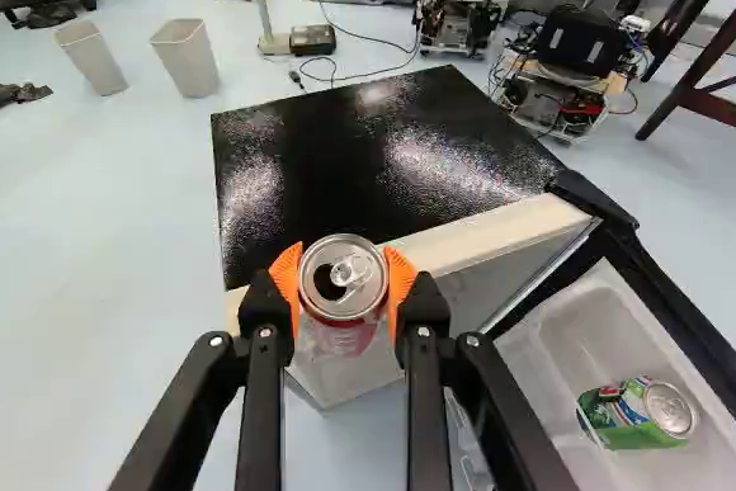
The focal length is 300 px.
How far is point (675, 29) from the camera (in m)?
1.639
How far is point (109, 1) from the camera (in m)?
3.305
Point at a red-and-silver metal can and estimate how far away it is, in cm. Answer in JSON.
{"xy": [341, 270], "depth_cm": 18.8}
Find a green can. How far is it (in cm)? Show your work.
Location: (641, 411)
Endpoints: (636, 377), (638, 448)
Apparent size = √((638 - 636)² + (448 - 377)²) = 71 px
Actual size ≈ 7.5 cm
Distance = focal length × actual size / apparent size = 300 × 7.5 / 71 = 31.7 cm
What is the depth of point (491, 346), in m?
0.120
